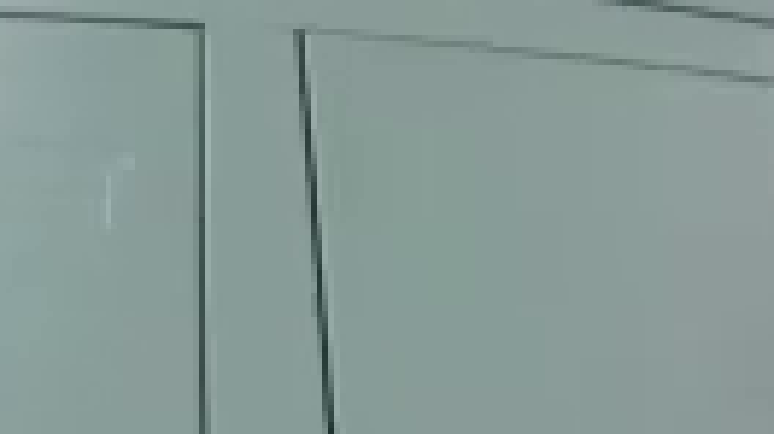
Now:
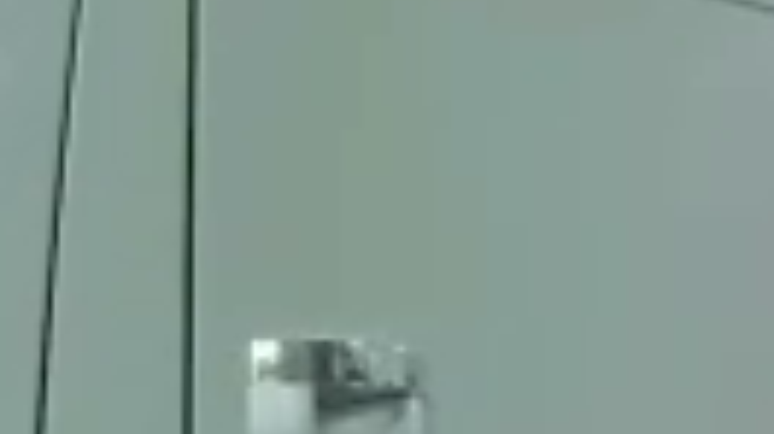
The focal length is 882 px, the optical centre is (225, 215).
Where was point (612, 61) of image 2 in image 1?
[714, 174]
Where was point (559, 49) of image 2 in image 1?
[663, 169]
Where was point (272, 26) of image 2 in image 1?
[388, 179]
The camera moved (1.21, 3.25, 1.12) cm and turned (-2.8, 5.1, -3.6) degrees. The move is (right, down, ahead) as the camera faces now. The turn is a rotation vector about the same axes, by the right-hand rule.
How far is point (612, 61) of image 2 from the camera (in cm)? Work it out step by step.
Match in image 1: (714, 174)
Lens distortion: too large to triangulate
Depth ≈ 27.2 cm
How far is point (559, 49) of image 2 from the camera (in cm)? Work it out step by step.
Match in image 1: (663, 169)
Lens distortion: too large to triangulate
Depth ≈ 26.8 cm
